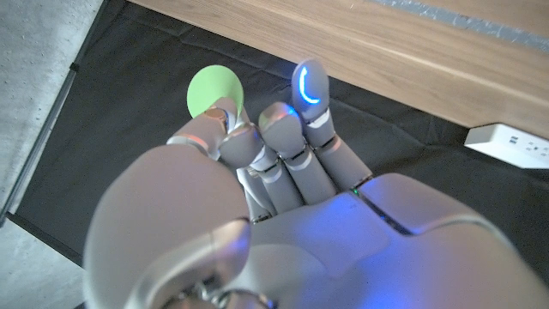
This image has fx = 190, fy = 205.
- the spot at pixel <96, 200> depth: 25.3 inches
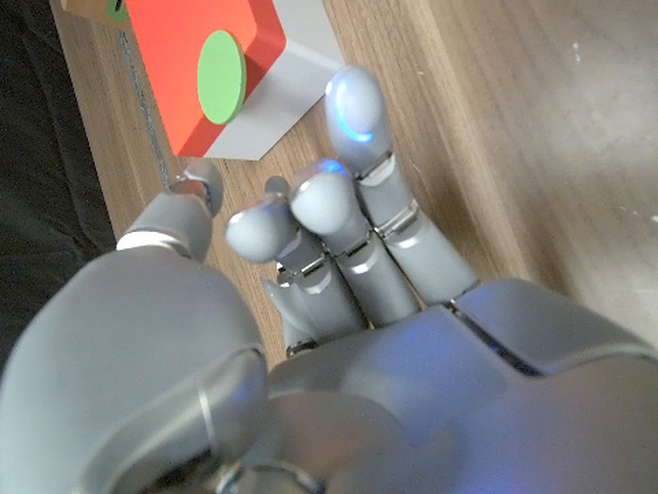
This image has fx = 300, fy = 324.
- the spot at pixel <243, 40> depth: 6.4 inches
